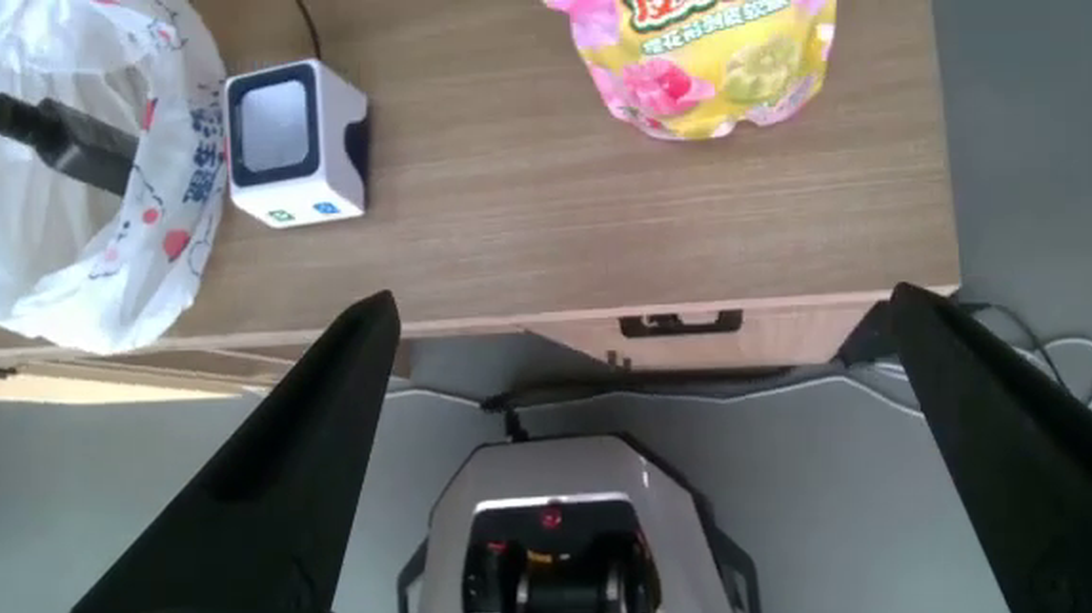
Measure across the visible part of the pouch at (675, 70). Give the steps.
Physical size ≈ 16.3 cm
Opposite edges: (587, 70), (826, 70)
Size in the image = 826 - 587 = 239 px
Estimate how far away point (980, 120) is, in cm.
113.7
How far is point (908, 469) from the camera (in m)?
1.102
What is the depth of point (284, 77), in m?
0.489
